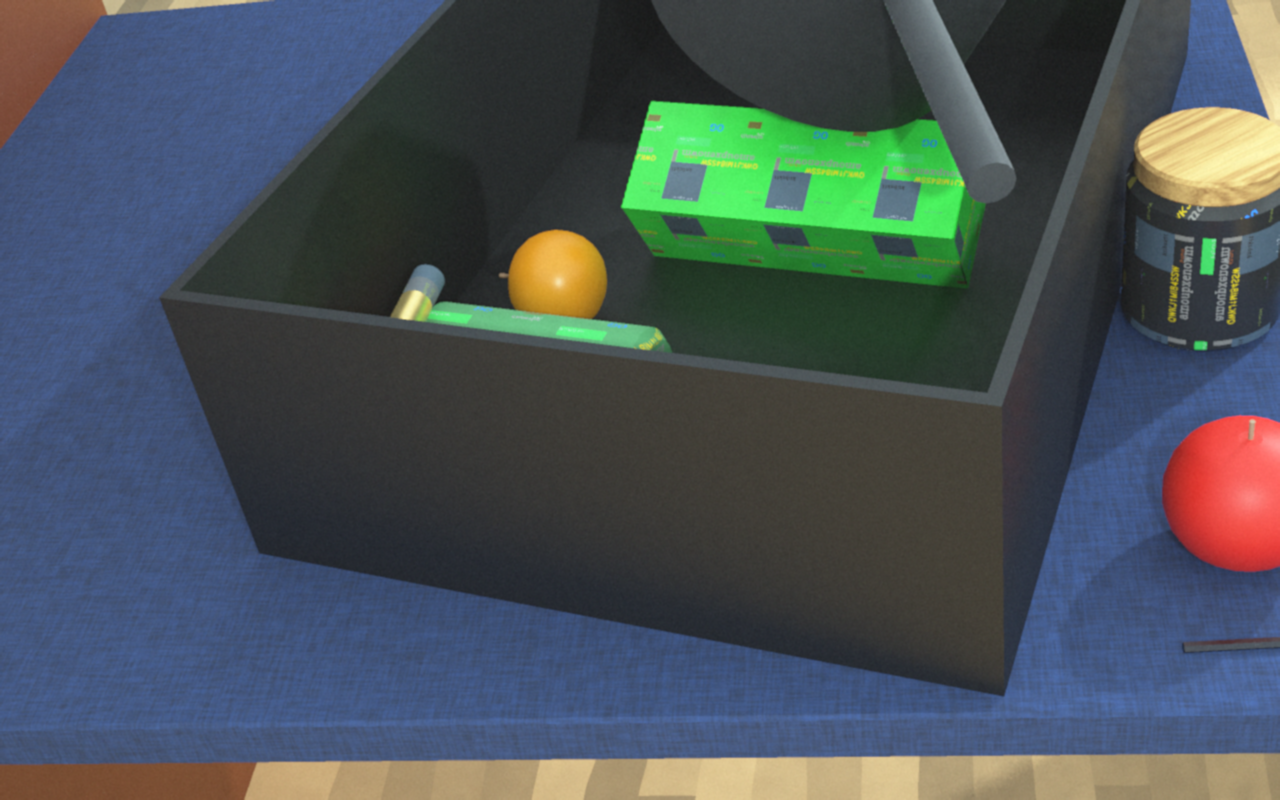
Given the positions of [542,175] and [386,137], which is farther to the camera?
[542,175]

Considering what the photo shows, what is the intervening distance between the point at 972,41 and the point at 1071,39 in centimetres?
29.2

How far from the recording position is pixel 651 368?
0.711m

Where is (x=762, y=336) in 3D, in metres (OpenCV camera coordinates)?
(0.072, -0.037, 0.988)

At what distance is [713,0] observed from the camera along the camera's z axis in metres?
0.910

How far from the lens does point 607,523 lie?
2.576 feet

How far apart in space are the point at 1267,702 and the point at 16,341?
79.1cm

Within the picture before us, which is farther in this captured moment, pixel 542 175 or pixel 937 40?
pixel 542 175

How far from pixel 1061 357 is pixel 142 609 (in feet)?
1.594

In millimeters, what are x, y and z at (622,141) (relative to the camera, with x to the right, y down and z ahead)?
(-12, -182, 1187)

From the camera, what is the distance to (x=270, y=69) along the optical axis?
136.2 centimetres

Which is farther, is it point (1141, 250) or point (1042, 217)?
point (1042, 217)

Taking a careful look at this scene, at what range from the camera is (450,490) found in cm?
81.2

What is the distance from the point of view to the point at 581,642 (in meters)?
0.823

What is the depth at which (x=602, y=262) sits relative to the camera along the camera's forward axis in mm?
1003

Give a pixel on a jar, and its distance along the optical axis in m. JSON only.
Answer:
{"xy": [1203, 230], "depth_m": 0.872}

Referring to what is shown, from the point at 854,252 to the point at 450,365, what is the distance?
32.2cm

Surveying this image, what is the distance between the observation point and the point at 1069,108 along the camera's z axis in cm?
113.7
